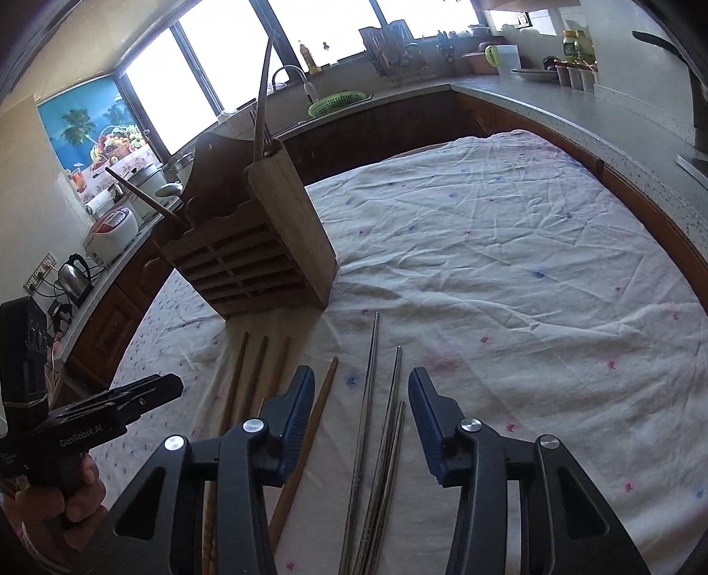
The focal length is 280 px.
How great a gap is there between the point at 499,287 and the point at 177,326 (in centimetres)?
39.9

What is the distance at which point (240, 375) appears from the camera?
0.228m

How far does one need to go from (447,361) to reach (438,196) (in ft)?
0.714

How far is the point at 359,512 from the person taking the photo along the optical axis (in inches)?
4.61

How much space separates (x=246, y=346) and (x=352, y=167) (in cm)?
113.4

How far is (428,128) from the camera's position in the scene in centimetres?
102.7

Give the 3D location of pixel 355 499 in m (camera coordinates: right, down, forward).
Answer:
(0.000, 0.121, 0.123)

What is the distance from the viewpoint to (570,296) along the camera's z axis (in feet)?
0.516

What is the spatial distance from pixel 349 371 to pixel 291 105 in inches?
68.67

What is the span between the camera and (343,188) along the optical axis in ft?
1.375

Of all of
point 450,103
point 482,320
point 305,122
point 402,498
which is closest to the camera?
point 402,498

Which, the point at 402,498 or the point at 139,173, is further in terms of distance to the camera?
the point at 139,173

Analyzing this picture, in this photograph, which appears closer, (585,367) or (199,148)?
(585,367)

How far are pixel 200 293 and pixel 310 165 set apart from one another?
1097 mm

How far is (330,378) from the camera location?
0.190 meters

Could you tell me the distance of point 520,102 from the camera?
0.392 metres

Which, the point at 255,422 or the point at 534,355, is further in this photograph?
the point at 534,355

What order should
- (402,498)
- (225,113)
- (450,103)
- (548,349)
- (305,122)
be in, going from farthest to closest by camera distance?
(225,113) > (305,122) > (450,103) > (548,349) > (402,498)

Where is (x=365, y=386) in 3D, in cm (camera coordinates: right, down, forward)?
(0.7, 6.7, 17.8)

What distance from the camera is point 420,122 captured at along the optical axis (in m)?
1.014

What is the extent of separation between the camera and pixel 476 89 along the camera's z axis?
23.95 inches

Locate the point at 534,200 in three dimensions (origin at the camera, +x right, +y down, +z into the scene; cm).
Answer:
(19.6, -9.9, 24.5)

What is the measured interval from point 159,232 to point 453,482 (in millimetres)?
300
